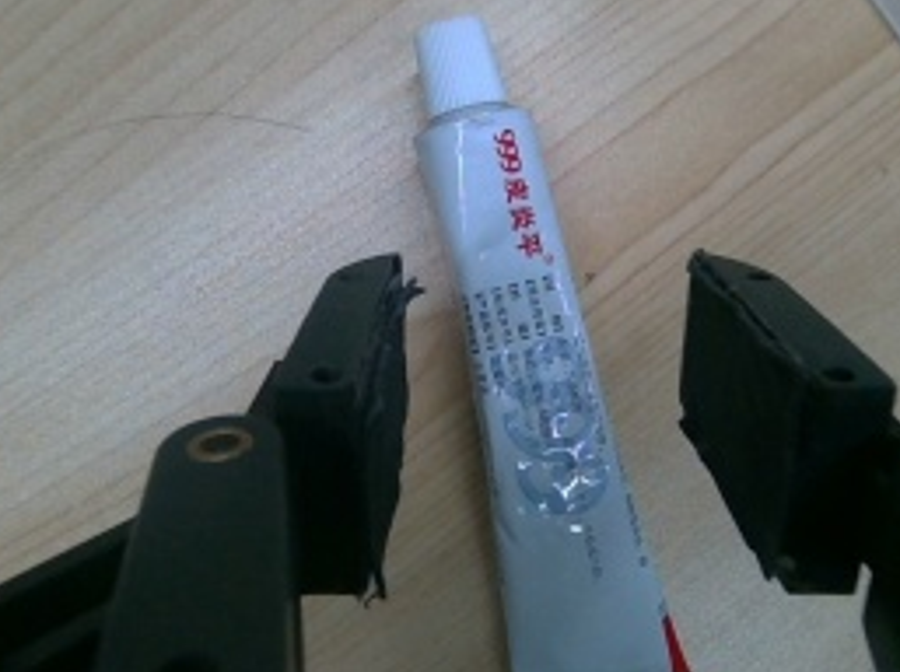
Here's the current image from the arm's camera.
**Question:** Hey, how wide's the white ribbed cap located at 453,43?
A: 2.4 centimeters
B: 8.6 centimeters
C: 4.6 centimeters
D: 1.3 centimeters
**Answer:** D

